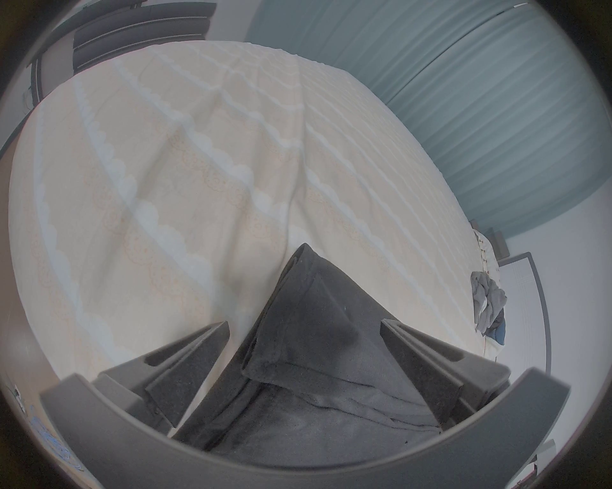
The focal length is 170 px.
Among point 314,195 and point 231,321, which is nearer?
point 231,321

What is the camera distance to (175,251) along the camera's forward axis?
9.1cm

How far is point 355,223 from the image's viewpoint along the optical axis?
184mm

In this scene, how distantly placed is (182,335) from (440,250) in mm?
447

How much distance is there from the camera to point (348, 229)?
17.5 centimetres

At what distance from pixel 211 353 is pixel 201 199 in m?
0.103

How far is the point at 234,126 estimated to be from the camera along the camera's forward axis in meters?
0.144

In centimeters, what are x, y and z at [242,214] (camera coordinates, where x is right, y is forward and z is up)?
(-4.8, 12.2, 2.4)

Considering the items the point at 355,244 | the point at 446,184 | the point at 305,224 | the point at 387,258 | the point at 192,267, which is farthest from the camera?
the point at 446,184

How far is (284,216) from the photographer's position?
136 millimetres

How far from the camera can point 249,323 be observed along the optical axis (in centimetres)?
10.0

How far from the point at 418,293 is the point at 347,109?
421 mm

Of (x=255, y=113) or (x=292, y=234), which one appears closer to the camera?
(x=292, y=234)

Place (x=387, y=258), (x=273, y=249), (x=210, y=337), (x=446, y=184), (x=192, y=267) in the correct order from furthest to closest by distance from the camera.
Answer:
1. (x=446, y=184)
2. (x=387, y=258)
3. (x=273, y=249)
4. (x=192, y=267)
5. (x=210, y=337)

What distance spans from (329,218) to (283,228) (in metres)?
0.056

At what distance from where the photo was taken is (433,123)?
85.3cm

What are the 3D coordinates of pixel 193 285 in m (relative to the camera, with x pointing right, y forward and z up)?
(-0.070, 0.091, -0.026)

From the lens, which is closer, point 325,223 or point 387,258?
point 325,223

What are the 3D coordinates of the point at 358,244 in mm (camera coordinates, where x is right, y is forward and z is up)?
(59, 175, 0)

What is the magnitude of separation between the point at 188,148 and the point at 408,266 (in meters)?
0.297

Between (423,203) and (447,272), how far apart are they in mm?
174

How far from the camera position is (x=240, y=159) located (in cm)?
13.6

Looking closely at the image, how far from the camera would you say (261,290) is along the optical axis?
11.1cm
